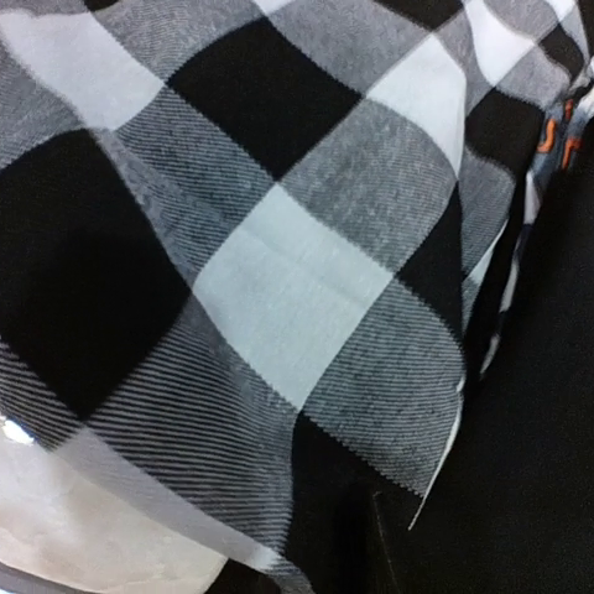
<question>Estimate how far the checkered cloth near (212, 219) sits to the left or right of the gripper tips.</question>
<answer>That's 0.028 m left.</answer>
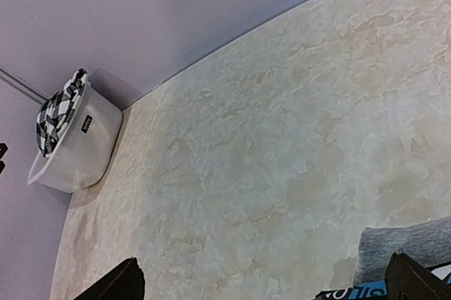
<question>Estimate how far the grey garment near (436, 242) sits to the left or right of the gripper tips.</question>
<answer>That's 0.124 m right.</answer>
